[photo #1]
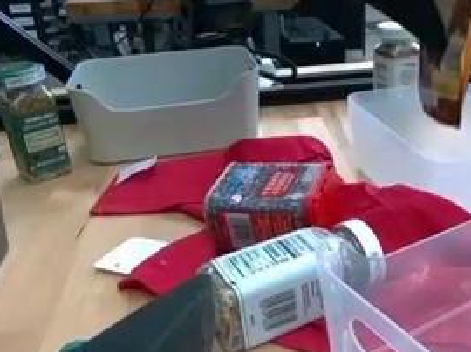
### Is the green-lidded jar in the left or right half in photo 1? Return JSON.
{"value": "left"}

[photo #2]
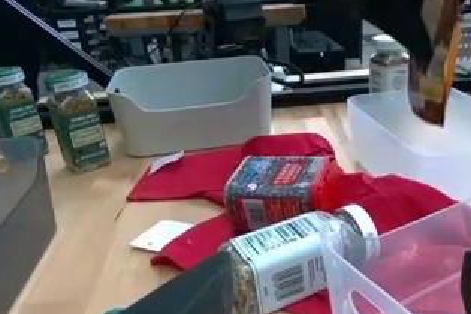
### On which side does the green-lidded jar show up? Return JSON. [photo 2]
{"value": "left"}

